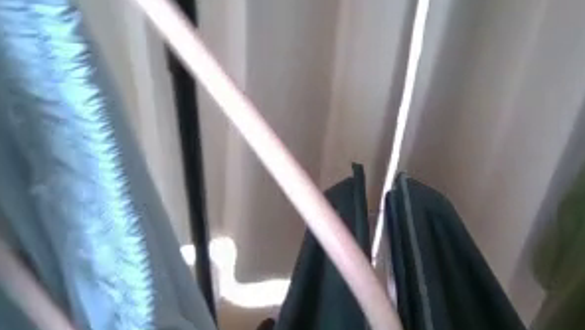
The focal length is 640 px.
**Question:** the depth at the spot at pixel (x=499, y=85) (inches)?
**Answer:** 28.5 in

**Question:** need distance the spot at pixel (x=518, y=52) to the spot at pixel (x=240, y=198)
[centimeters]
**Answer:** 49.5 cm

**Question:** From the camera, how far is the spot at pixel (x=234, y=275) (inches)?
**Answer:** 46.8 in

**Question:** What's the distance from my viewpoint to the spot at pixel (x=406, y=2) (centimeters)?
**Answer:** 68.8 cm

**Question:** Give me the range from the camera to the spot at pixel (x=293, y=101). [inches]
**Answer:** 33.2 in

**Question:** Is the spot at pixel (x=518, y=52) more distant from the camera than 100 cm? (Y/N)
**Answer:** N

